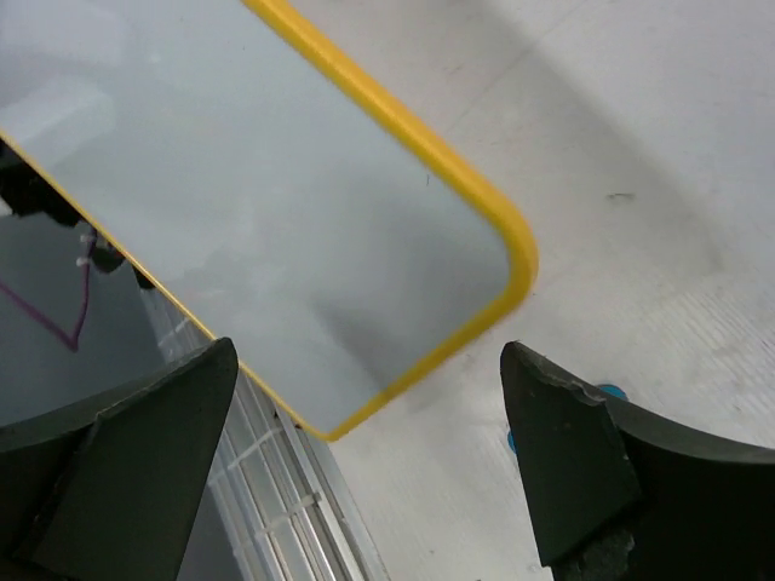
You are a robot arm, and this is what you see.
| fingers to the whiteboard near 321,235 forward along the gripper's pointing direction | 34mm |
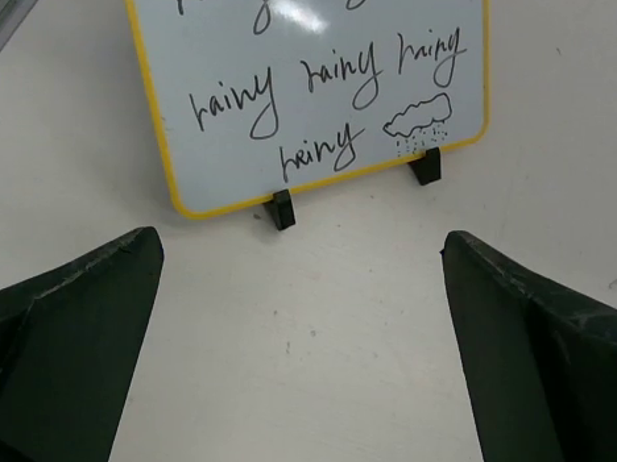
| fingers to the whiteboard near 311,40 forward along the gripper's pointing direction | 252mm |
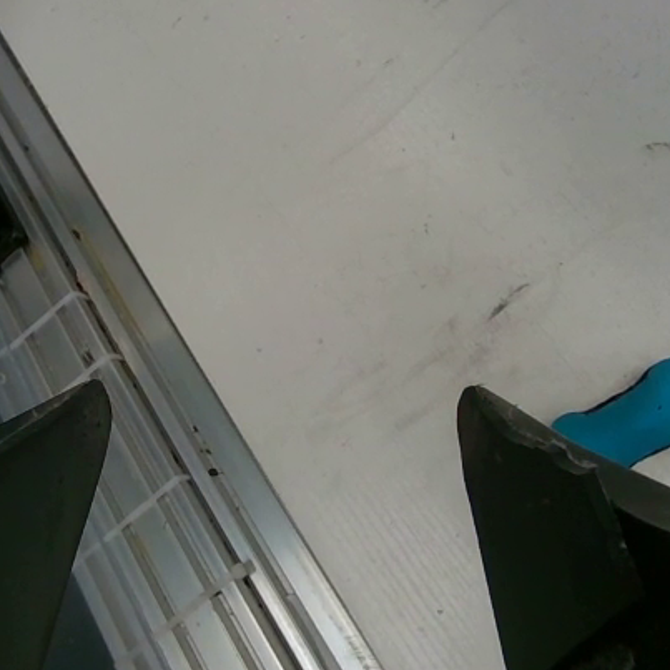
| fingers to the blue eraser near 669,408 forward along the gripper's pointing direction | 74mm |
